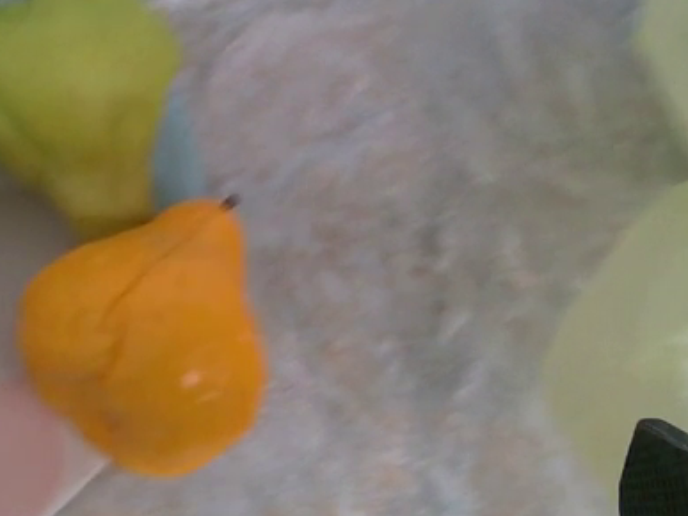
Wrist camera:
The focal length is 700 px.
### With a dark bar growing down from the image's top, would the smooth yellow toy fruit at (x=56, y=82) stay uncovered longer than the wrinkled orange toy fruit at (x=137, y=333)?
no

### To measure how far the smooth yellow toy fruit at (x=56, y=82) is from the gripper, holding the tape's zero end at the gripper, which way would the tape run as seen from the camera, left or right?
left

### A curtain is raised over the photo from its bottom edge. Which of the smooth yellow toy fruit at (x=56, y=82) or the wrinkled orange toy fruit at (x=137, y=333) gets covered first?
the wrinkled orange toy fruit

### If the gripper pushed the smooth yellow toy fruit at (x=56, y=82) sideways away from itself, which way would the smooth yellow toy fruit at (x=56, y=82) slide, right or left, from the camera's view?
left

